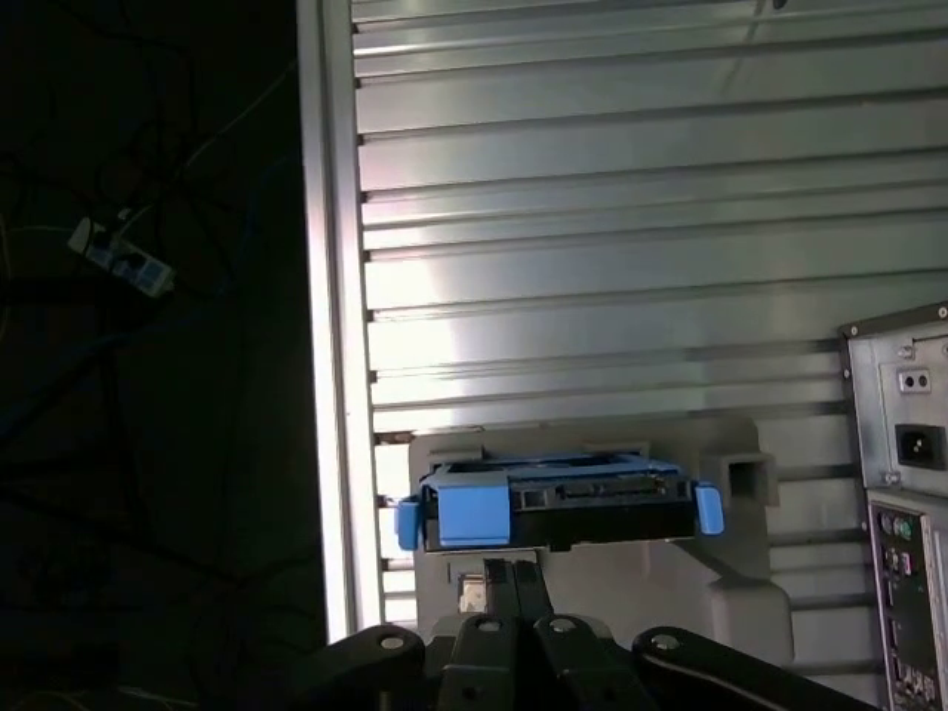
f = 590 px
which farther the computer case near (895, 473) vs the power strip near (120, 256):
The power strip.
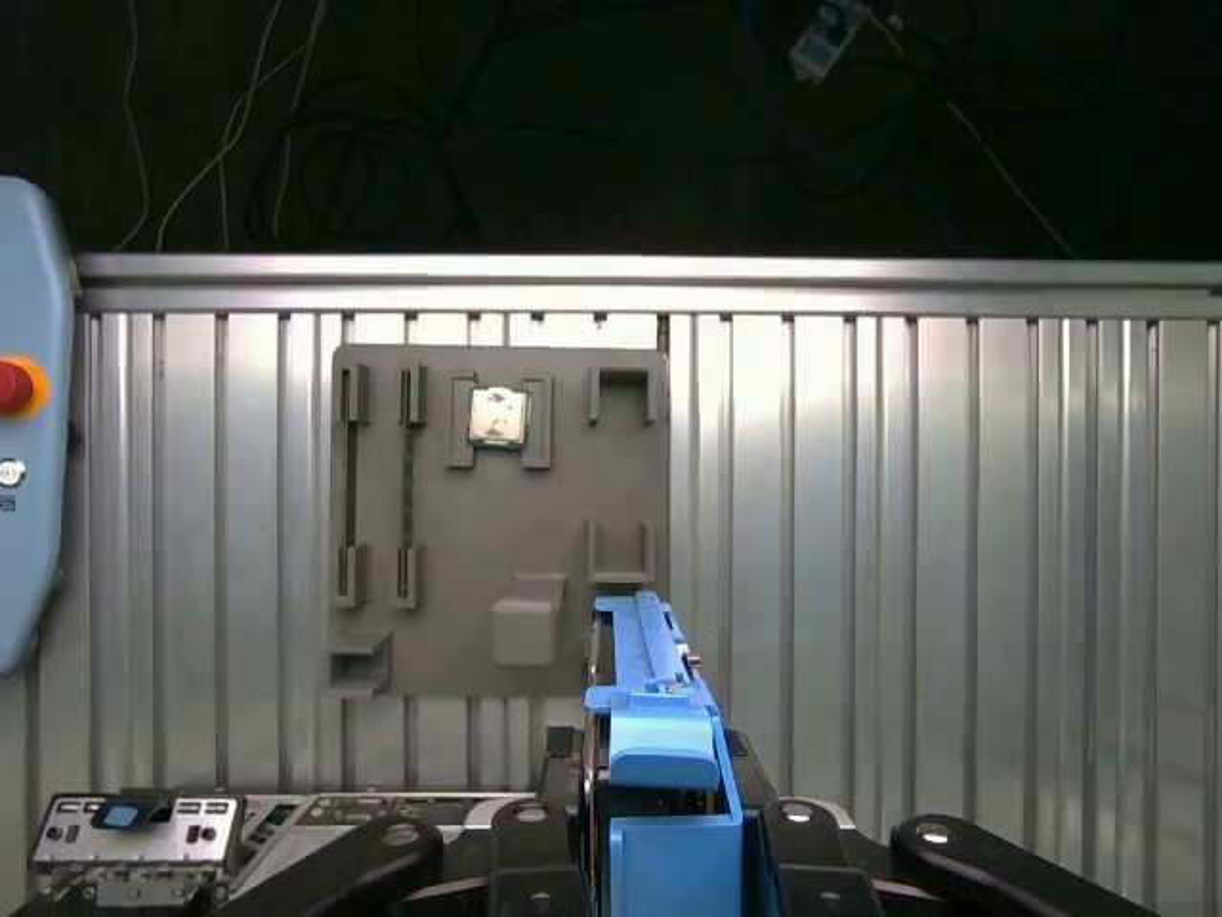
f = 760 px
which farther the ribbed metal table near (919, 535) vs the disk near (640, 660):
The ribbed metal table.
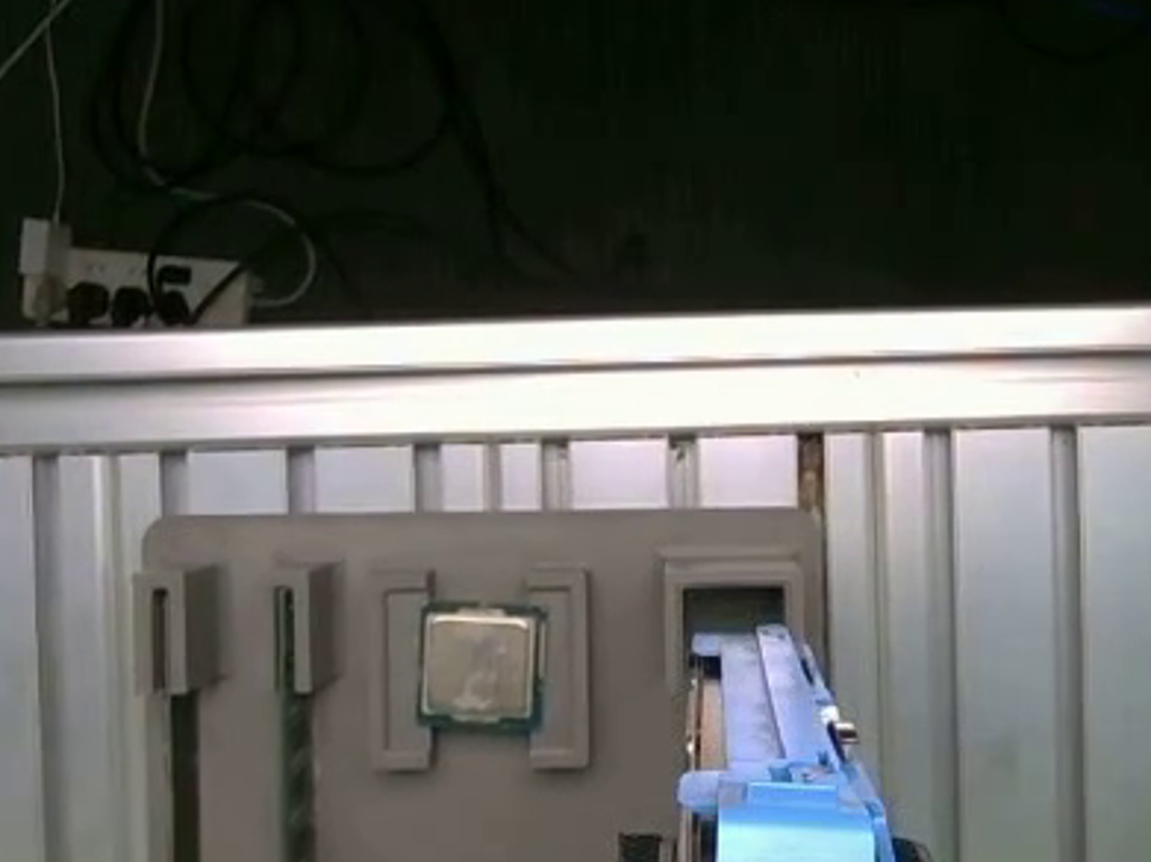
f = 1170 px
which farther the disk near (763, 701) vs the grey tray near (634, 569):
The grey tray.
